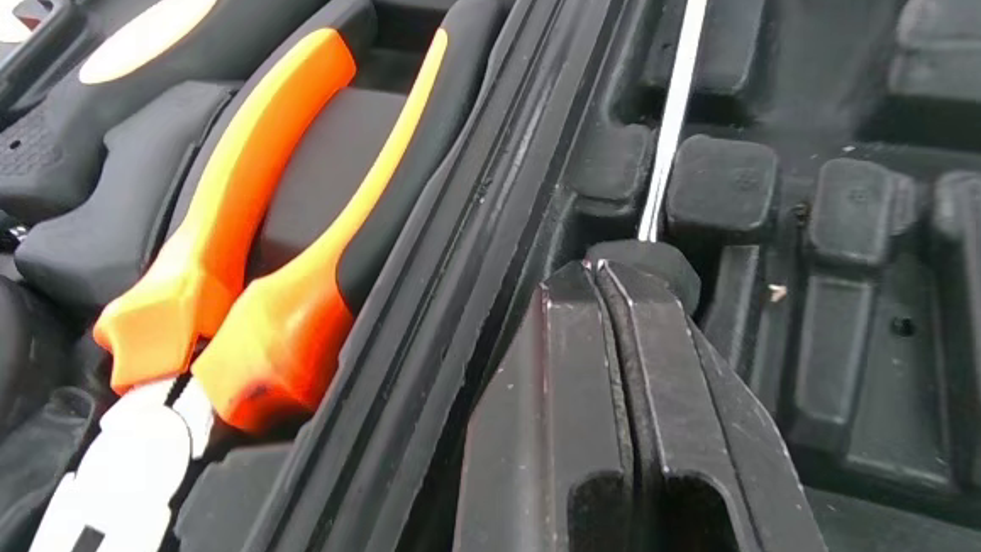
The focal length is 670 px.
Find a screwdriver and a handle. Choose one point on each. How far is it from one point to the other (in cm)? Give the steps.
Screwdriver: at (273, 334), depth ≈ 10.1 cm
Handle: at (265, 371), depth ≈ 9.8 cm
Gap in the image plane ≈ 0.5 cm
Depth gap = 10.1 - 9.8 = 0.3 cm
Total distance = √(gap in the image plane² + depth gap²) = √(0.5² + 0.3²) = 0.6 cm
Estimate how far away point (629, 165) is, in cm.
11.6
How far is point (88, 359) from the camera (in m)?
0.12
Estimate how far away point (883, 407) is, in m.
0.09
